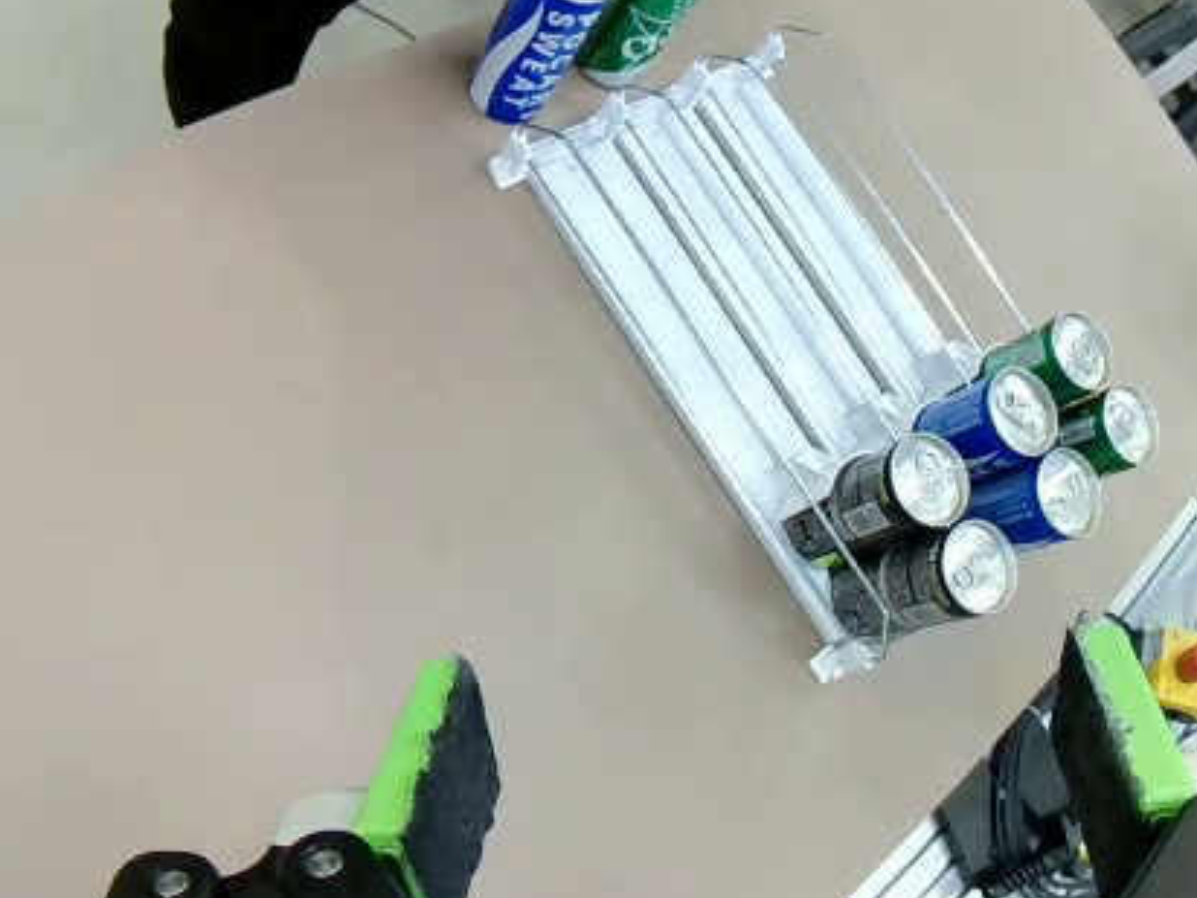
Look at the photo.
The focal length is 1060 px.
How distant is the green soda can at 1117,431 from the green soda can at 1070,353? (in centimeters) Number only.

5.6

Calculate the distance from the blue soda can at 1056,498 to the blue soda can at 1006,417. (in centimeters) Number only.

5.4

